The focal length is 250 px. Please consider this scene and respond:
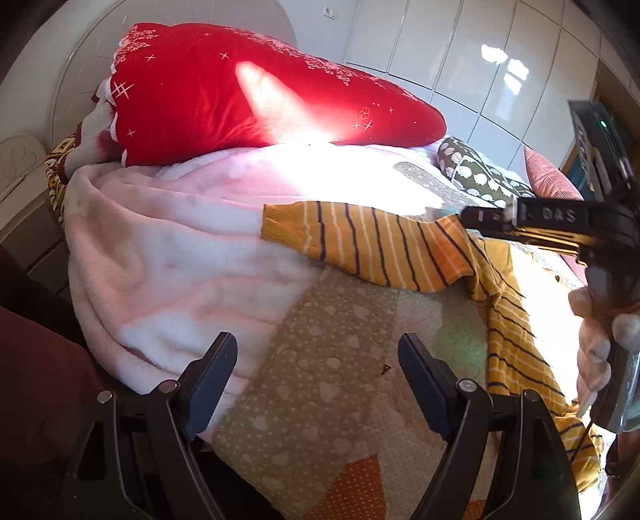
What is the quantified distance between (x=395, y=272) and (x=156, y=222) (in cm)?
28.6

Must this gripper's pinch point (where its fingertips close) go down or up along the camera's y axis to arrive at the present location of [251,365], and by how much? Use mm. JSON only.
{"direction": "down", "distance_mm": 41}

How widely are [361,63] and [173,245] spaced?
2.256m

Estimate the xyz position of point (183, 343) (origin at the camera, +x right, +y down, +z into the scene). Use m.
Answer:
(-0.106, 0.058, 0.167)

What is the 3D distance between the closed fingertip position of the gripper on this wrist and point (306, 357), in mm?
74

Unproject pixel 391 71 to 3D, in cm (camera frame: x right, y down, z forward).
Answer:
(60.9, -163.6, 148.4)

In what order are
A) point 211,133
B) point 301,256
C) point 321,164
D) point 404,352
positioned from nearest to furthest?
point 404,352, point 301,256, point 211,133, point 321,164

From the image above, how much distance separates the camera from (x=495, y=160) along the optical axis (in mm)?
1503

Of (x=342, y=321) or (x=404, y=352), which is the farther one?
(x=342, y=321)

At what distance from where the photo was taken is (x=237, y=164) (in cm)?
39.1

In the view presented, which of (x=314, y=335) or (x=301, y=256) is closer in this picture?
(x=314, y=335)

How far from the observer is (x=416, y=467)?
14.2 cm

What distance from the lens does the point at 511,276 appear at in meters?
0.345

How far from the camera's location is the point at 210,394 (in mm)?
74

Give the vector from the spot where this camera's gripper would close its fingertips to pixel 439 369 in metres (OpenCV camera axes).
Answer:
(0.045, 0.002, -0.052)

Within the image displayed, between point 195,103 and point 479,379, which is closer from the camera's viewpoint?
point 479,379

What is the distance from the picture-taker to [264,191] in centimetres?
36.3

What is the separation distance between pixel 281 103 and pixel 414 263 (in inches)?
13.68

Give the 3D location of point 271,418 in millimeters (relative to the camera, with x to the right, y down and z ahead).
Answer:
(-34, 108, 154)

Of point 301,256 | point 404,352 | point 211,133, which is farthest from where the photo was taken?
point 211,133

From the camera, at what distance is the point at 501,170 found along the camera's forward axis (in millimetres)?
928

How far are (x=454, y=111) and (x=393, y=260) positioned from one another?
1.972 metres

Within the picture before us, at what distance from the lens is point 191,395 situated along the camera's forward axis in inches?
2.48

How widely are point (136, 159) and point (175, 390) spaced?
433 millimetres

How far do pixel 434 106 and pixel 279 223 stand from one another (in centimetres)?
202.2

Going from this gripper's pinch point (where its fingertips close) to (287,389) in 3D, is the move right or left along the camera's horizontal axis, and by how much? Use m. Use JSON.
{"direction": "left", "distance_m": 0.023}

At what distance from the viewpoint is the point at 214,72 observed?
270mm
